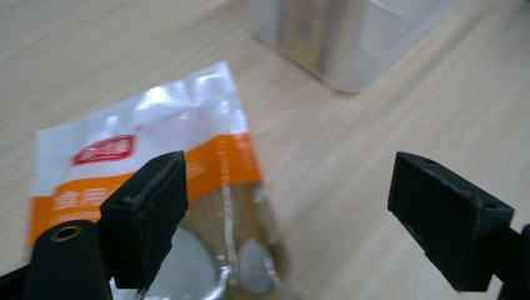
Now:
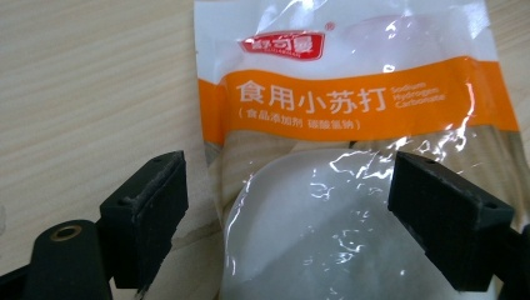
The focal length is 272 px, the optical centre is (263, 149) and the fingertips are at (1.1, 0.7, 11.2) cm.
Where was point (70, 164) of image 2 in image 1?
out of view
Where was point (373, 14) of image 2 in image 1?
[168, 112]
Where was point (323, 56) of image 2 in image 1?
[135, 152]
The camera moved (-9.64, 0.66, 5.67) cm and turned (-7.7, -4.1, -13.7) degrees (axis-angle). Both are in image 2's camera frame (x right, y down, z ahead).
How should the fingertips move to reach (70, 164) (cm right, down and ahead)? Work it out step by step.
Same point in image 1: out of view, so can't triangulate
Depth by eye ≈ 12.6 cm
Right of the camera ≈ -9.1 cm
Down from the camera ≈ 0.7 cm
From the fingertips = (right, down, depth) − fingertips = (-9.1, 0.7, 12.6) − (1.1, 0.7, 11.2) = (-10.2, 0.0, 1.4) cm
Between the fingers? no
